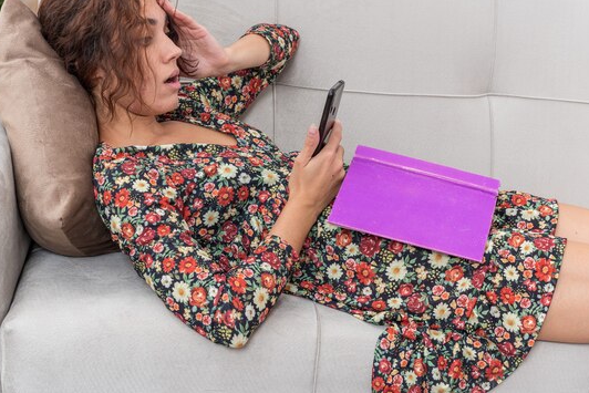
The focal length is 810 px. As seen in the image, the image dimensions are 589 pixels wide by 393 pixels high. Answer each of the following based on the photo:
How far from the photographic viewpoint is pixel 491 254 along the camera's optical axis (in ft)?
4.43

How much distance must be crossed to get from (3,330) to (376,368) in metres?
0.58

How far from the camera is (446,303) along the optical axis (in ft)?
4.41

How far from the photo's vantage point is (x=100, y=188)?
51.3 inches

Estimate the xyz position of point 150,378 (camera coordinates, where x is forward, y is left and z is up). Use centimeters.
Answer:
(125, 22, -28)

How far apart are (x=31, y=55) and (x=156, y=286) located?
47cm

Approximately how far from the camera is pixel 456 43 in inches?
70.8

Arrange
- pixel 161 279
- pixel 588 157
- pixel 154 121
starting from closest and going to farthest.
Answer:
1. pixel 161 279
2. pixel 154 121
3. pixel 588 157

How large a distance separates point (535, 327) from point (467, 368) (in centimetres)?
13

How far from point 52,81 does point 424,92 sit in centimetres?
82

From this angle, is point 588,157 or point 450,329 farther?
point 588,157

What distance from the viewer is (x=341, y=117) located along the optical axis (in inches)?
69.6

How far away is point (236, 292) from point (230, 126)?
47 centimetres

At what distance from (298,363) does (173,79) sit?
54cm

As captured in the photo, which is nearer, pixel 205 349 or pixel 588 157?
pixel 205 349

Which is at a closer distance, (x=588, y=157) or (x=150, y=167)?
(x=150, y=167)

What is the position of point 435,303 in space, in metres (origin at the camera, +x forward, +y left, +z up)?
(1.35, -0.23, -0.18)

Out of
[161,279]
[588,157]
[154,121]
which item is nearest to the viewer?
[161,279]

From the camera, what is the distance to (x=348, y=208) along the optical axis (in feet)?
4.56

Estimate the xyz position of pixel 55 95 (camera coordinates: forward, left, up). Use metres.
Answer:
(1.35, 0.40, 0.17)

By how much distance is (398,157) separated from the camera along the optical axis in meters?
1.49

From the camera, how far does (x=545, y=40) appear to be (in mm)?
1821

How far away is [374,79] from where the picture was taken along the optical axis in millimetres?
1779
